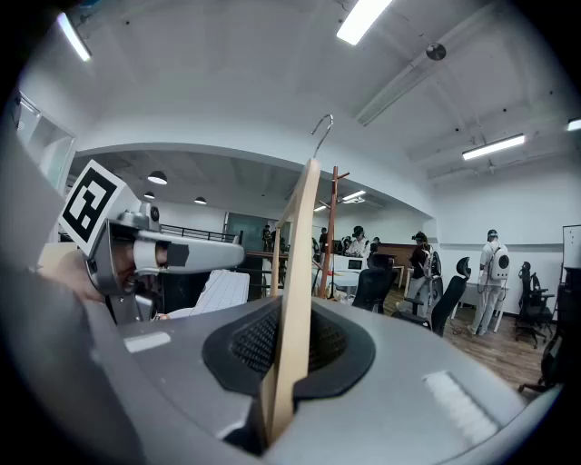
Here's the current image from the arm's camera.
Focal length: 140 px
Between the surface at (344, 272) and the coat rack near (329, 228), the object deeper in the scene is the surface at (344, 272).
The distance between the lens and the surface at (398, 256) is 3.8 m.
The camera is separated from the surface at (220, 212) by 6.6 m.
